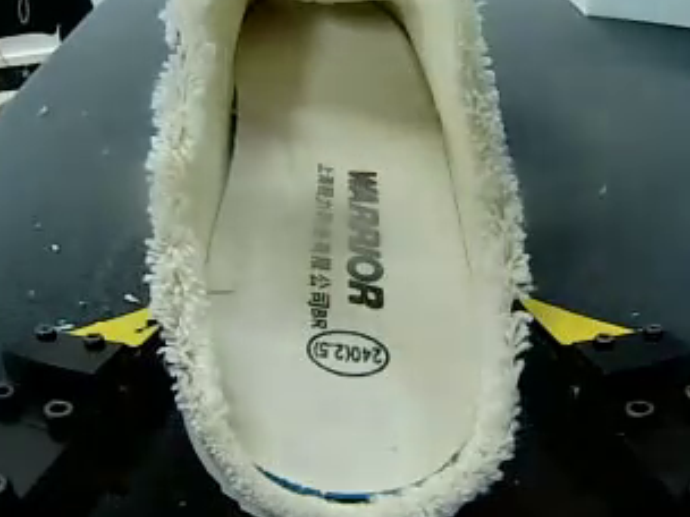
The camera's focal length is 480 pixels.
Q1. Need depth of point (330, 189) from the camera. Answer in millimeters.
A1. 133 mm

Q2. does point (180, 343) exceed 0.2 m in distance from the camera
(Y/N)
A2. N

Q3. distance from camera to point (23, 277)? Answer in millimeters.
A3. 143 mm

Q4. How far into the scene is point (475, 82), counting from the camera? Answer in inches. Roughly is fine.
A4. 4 in

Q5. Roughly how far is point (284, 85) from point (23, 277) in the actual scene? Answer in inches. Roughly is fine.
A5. 5 in

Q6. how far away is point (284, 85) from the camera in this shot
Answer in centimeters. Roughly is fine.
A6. 16 cm

